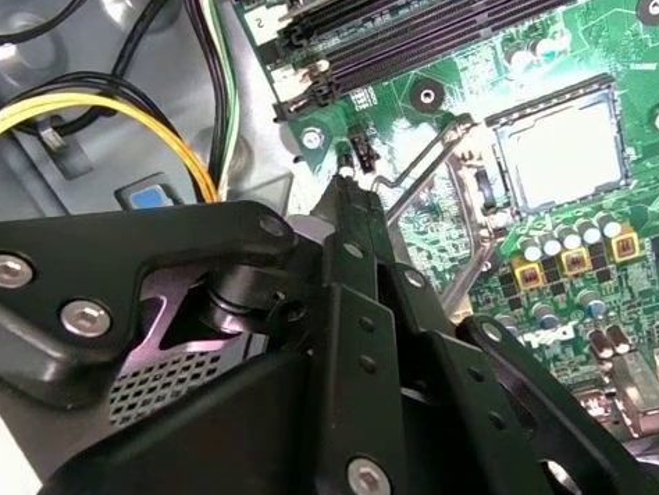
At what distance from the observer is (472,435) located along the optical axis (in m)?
0.080

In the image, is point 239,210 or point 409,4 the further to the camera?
point 409,4

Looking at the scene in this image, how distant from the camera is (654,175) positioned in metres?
0.206

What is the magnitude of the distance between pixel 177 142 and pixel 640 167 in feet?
0.543

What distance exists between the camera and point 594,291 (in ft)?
0.761

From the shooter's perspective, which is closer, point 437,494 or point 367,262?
point 437,494

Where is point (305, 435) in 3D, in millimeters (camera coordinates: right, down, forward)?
(-3, 25, 72)

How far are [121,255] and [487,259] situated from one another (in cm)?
17.0

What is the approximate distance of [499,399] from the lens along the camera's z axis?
0.301ft

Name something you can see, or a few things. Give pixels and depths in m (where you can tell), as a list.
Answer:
- board (477,50): 0.186 m
- yellow cable (72,100)
- cpu (560,153): 0.197 m

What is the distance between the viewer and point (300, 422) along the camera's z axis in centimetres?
7.6

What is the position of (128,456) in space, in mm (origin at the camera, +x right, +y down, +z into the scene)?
(-22, 23, 59)

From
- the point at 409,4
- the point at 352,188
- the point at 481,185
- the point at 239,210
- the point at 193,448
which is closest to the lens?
the point at 193,448

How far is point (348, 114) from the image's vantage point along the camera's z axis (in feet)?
0.655

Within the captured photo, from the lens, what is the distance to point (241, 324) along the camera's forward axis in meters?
0.111

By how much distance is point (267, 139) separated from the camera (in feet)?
0.706

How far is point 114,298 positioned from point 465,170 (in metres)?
0.155
